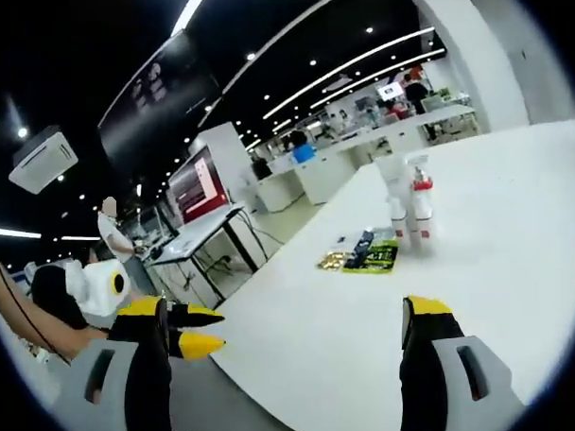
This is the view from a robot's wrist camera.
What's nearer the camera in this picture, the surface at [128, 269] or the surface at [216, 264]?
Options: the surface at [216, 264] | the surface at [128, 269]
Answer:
the surface at [128, 269]
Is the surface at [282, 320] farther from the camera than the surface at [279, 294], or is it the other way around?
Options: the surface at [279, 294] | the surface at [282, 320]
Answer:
the surface at [279, 294]
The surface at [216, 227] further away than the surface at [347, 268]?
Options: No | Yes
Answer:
Yes
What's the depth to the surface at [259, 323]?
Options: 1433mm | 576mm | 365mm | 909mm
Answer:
365mm
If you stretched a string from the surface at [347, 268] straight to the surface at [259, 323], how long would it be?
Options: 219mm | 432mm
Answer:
219mm
